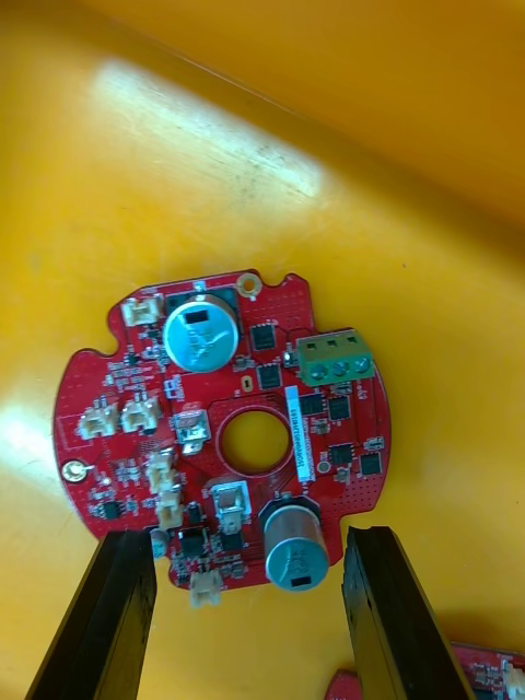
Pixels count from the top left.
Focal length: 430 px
Q1. Judging by depth only, is the spot at pixel (164, 549) nearer to the viewer than the spot at pixel (461, 143)?
A1. no

Q2. Judging by depth only, is the spot at pixel (259, 383) nearer to the viewer than the spot at pixel (74, 527)?
A2. yes

Q3. In three-dimensional space, how far apart are the round red circuit board at (235, 438) and the spot at pixel (259, 383)?
A3. The distance is about 19 millimetres.

